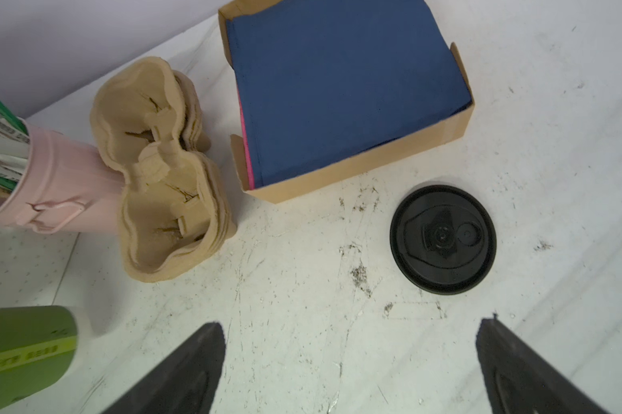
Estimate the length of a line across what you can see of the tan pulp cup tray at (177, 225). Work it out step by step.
True size ≈ 21.3 cm
Edge pixels: (127, 68), (187, 270)
Apparent size = √((187 - 127)² + (270 - 68)²) = 211 px
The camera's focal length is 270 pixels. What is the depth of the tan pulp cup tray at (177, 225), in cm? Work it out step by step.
Distance = focal length · true size / apparent size = 270 · 21.3 / 211 = 27.3 cm
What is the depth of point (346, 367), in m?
0.24
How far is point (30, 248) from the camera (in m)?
0.36
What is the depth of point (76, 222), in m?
0.27
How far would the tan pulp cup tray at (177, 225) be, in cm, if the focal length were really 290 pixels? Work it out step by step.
Distance = focal length · true size / apparent size = 290 · 21.3 / 211 = 29.3 cm
